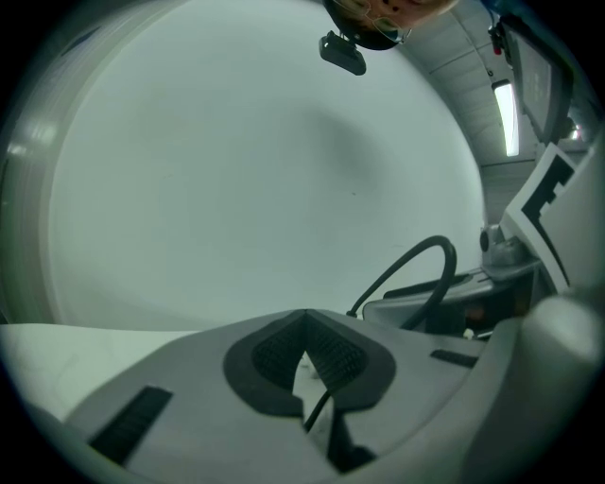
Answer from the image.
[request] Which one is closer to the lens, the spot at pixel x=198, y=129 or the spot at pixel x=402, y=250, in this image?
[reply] It looks like the spot at pixel x=198, y=129 is nearer.
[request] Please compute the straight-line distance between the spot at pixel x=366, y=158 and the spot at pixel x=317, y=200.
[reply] Roughly 5.2 inches in a straight line.
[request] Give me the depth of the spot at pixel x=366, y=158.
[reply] Looks like 9.0 inches.
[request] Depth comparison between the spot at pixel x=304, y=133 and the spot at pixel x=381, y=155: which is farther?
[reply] The spot at pixel x=381, y=155 is deeper.
